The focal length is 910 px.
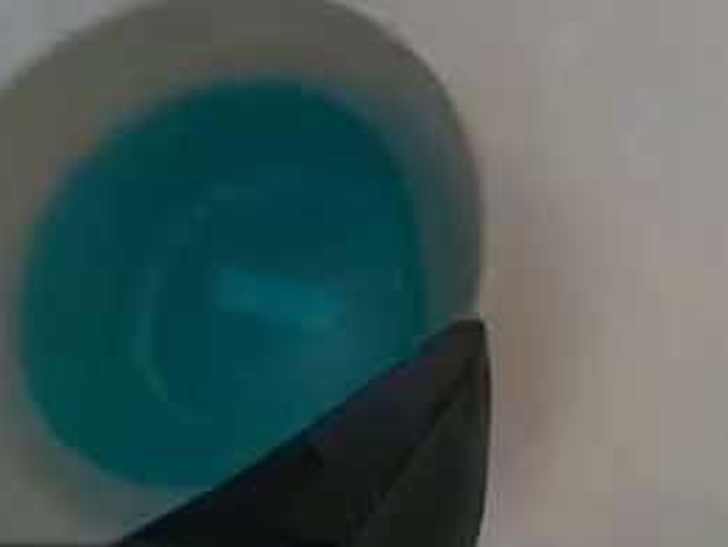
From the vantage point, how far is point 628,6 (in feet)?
1.054

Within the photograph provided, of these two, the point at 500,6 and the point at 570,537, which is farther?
the point at 500,6

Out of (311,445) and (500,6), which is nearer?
(311,445)

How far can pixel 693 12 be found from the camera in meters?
0.312

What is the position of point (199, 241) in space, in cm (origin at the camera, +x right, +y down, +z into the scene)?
(-5.5, -1.2, 33.5)

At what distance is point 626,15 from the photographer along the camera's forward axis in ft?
1.053

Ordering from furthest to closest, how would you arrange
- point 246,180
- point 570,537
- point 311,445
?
point 246,180
point 570,537
point 311,445

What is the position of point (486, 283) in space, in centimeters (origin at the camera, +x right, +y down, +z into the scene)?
(4.3, 0.3, 31.3)

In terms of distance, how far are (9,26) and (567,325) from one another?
266 millimetres

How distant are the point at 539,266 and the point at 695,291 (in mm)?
54

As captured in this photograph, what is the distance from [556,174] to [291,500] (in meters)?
0.263

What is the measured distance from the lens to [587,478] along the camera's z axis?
0.286 metres

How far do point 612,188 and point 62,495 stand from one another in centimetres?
18.9

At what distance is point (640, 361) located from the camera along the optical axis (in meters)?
0.289

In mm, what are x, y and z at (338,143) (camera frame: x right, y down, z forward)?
(-8, -45, 317)

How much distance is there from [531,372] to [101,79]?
0.535ft

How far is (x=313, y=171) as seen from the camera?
1.083ft

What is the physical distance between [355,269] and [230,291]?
4.4 cm

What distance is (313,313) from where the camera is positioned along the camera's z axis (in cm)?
31.4

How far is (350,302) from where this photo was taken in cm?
31.1

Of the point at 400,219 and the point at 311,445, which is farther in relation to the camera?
the point at 400,219

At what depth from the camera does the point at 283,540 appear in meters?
0.061

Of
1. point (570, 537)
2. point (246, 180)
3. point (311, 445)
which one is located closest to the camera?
point (311, 445)
